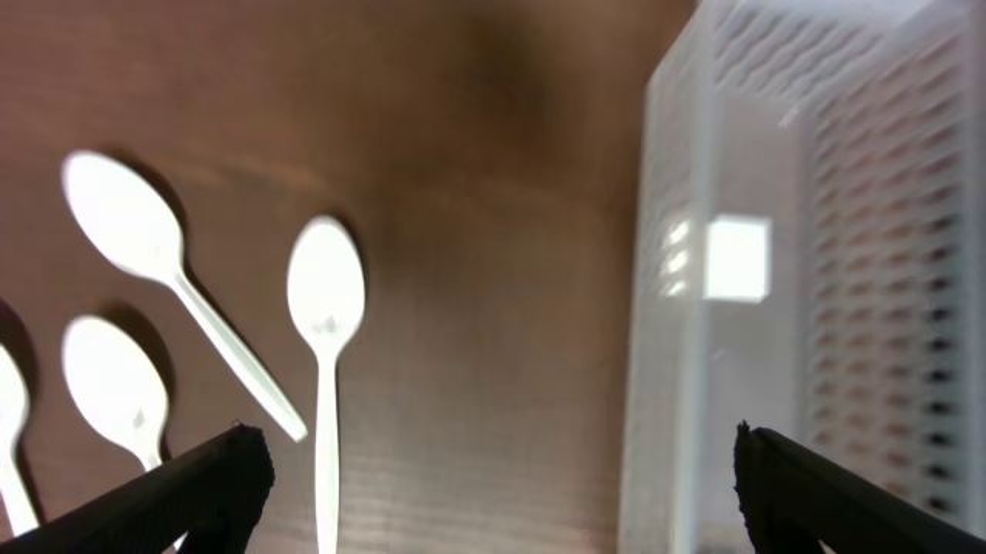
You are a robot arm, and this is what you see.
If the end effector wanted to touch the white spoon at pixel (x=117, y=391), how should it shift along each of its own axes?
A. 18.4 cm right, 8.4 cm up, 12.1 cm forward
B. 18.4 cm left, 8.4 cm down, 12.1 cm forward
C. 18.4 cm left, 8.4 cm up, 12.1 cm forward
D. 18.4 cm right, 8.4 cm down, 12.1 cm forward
B
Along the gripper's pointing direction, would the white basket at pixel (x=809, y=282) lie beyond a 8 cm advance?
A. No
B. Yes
B
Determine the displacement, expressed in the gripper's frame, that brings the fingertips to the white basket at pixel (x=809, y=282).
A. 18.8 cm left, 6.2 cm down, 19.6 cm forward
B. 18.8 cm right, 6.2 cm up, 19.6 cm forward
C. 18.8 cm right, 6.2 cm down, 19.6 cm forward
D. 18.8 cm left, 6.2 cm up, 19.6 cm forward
C
